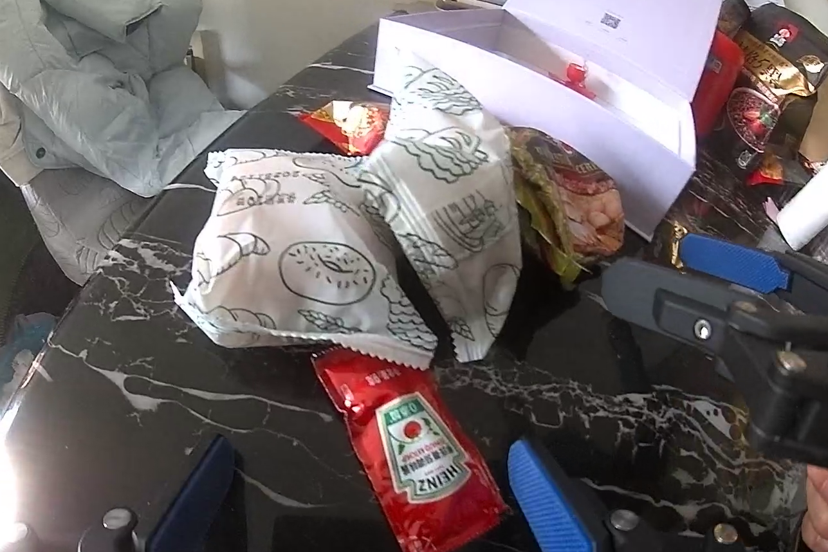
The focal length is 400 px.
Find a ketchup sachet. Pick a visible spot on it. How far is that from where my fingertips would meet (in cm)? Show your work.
Where the fingertips would meet: pixel (372, 429), depth ≈ 13.1 cm
Ketchup sachet: pixel (440, 498), depth ≈ 10.9 cm
Ahead = object depth - fingertip depth = 10.9 - 13.1 = -2.2 cm
Right of the fingertips ≈ 2.0 cm
Down from the fingertips ≈ 1.7 cm
Total distance = √(ahead² + right² + down²) = √((-2.2)² + 2.0² + 1.7²) = 3.4 cm
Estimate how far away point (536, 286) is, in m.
0.166
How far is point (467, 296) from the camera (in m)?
0.133
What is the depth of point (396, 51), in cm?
13.2
